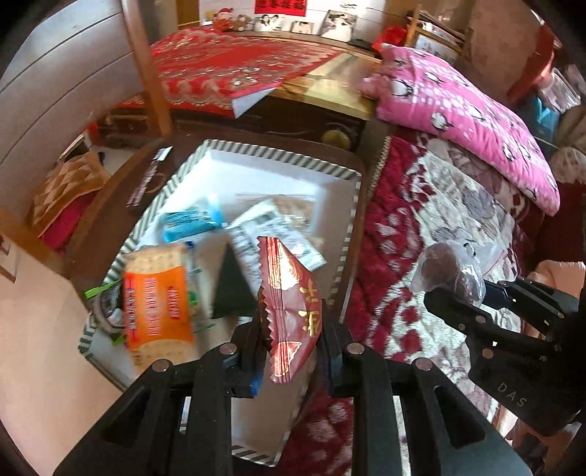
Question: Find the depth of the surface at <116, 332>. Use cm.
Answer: about 15.4 centimetres

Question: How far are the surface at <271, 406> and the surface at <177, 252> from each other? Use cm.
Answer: about 15.8 centimetres

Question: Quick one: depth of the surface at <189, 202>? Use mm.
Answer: about 268 millimetres

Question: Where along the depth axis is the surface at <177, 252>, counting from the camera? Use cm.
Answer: about 17.0 centimetres

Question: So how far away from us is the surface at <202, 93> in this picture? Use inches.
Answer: about 19.4 inches

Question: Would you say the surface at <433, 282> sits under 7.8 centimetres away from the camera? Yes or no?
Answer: no

